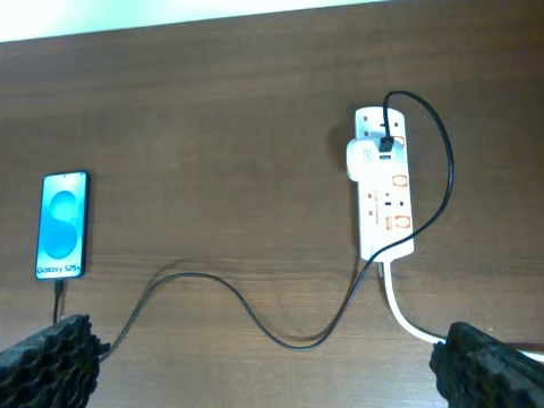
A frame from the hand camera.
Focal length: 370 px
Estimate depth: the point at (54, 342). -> The point at (54, 342) sits about 8.4 cm away.
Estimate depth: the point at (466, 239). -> The point at (466, 239) sits about 47.5 cm away.
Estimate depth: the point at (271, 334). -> The point at (271, 334) sits about 47.8 cm away.
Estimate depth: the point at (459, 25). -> The point at (459, 25) sits about 54.8 cm away.
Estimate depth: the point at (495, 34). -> The point at (495, 34) sits about 53.8 cm away.
